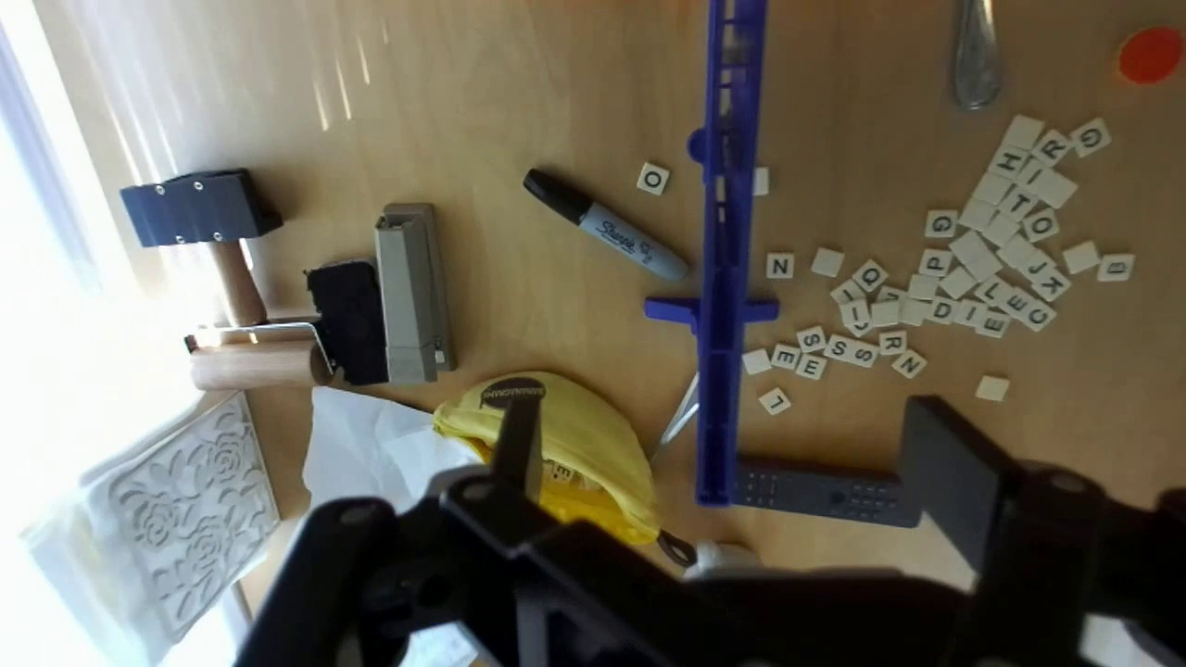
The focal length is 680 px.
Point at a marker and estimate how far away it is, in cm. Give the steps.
Location: (625, 244)
Opposite edges: (527, 173), (685, 278)
Span in pixels = sqrt((685 - 527)**2 + (278 - 173)**2) = 190 px
Real span ~ 13.7 cm
Depth = focal length * real span / span in pixels = 680 * 13.7 / 190 = 49.0 cm
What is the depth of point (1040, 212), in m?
0.458
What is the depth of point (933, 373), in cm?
51.8
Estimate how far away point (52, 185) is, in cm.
52.9
